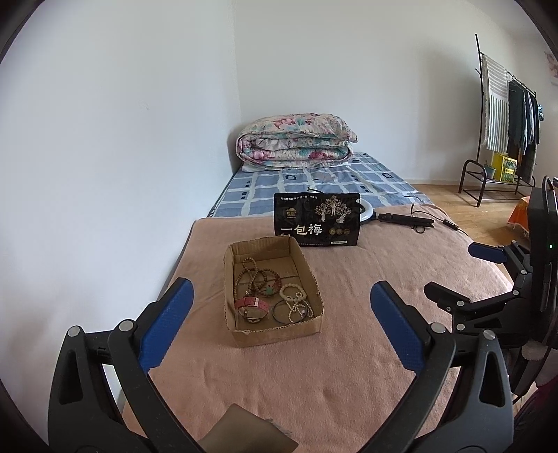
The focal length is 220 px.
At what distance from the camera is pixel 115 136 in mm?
314

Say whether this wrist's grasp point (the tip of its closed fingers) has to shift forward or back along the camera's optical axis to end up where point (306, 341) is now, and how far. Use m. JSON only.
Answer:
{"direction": "forward", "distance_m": 0.218}

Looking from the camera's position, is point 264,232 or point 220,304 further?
point 264,232

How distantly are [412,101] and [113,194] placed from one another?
2.143m

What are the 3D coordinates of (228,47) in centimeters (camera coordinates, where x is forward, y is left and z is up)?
(108.3, 34.6, 116.7)

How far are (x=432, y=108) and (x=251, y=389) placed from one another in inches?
91.60

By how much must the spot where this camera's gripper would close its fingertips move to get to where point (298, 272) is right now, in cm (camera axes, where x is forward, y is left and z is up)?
(37.3, -4.4, -9.0)

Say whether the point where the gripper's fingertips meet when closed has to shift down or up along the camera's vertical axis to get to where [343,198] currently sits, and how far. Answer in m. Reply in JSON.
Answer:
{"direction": "up", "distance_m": 0.093}

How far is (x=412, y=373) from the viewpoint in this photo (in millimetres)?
249

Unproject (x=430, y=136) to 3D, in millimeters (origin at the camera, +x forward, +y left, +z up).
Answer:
(1589, -1453, 811)

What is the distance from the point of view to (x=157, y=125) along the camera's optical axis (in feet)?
1.531

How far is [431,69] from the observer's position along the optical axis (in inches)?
49.11

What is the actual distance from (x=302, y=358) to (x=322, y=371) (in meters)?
0.044

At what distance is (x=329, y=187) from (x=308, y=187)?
0.104m

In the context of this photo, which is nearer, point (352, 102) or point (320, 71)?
point (320, 71)

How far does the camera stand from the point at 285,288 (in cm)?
46.5

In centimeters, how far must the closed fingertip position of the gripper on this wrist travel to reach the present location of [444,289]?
15.1

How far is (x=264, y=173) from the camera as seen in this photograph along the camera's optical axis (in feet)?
4.127

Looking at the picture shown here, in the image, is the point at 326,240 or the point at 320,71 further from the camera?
the point at 320,71

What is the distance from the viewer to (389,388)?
0.781 ft

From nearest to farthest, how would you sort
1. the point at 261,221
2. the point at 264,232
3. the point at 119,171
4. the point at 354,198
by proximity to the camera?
the point at 119,171, the point at 354,198, the point at 264,232, the point at 261,221

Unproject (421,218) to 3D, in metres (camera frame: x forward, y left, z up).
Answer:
(0.642, -0.498, 0.006)

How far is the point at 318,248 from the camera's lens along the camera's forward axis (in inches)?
23.18

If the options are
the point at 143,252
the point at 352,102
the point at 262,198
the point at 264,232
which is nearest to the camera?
the point at 143,252

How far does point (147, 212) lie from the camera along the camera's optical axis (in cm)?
44.9

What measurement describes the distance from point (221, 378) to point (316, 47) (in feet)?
6.395

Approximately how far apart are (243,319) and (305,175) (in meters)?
0.932
